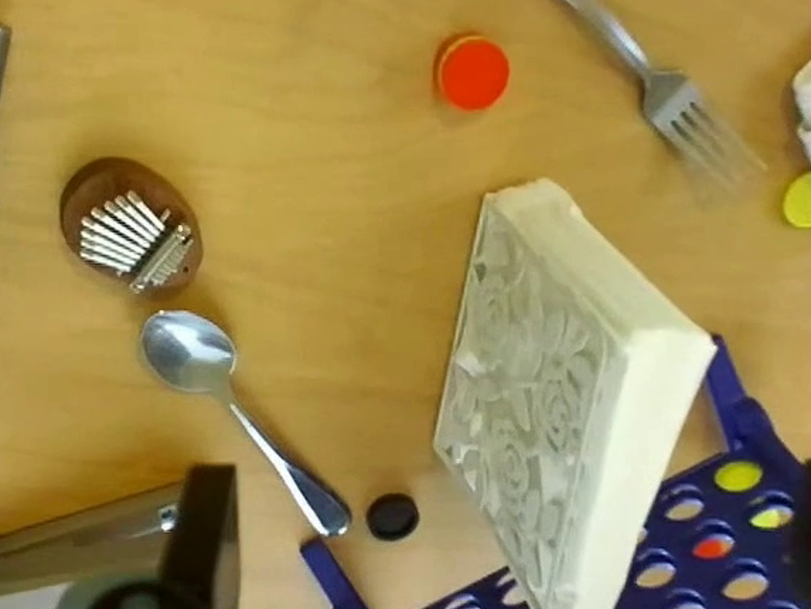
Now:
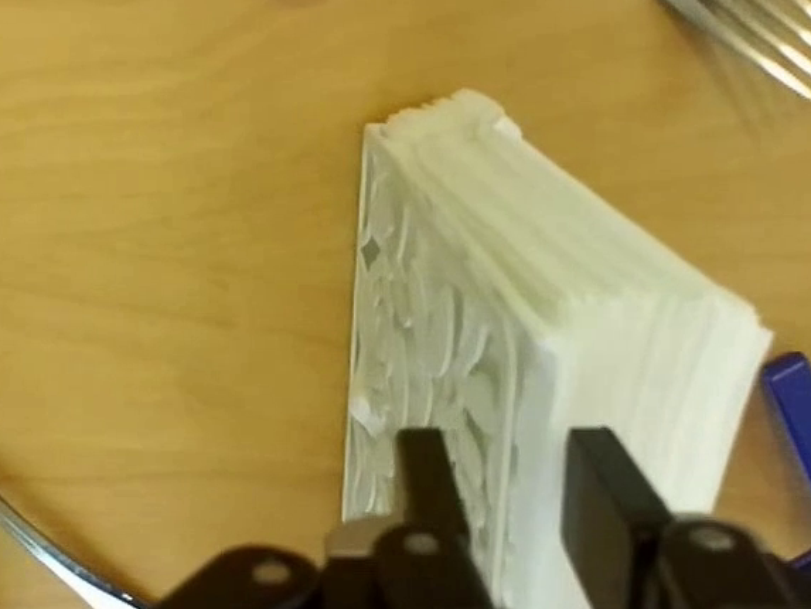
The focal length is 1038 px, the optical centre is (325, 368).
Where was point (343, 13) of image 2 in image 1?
[480, 132]
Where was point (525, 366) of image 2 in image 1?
[611, 356]
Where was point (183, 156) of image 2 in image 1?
[377, 207]
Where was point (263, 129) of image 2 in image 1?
[425, 194]
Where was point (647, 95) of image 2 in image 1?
[644, 183]
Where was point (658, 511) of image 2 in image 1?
on the gripper
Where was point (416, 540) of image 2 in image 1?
on the gripper
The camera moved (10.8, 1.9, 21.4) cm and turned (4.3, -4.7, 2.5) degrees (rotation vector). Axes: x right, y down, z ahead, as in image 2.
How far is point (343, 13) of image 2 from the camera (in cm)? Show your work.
Match in image 1: (480, 132)
Lens distortion: small
With the camera's turn undone = (480, 132) rotated by (-4.3, 4.7, -2.5) degrees = (557, 201)
Parallax in x = 557 - 343 = 214 px
Pixels from centre = 557 - 325 = 232 px
Depth = (focal length × move right - pixels from centre × move ahead) / parallax = (1038 × 10.8 - 232 × 21.4) / 214 = (11210.4 - 4964.8) / 214 = 6245.6 / 214 = 29.2 cm
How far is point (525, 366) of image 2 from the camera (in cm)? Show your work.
Match in image 1: (611, 356)
Lens distortion: small
With the camera's turn undone = (611, 356) rotated by (-4.3, 4.7, -2.5) degrees = (706, 420)
Parallax in x = 706 - 525 = 181 px
Pixels from centre = 706 - 325 = 381 px
Depth = (focal length × move right - pixels from centre × move ahead) / parallax = (1038 × 10.8 - 381 × 21.4) / 181 = (11210.4 - 8153.4) / 181 = 3057 / 181 = 16.9 cm
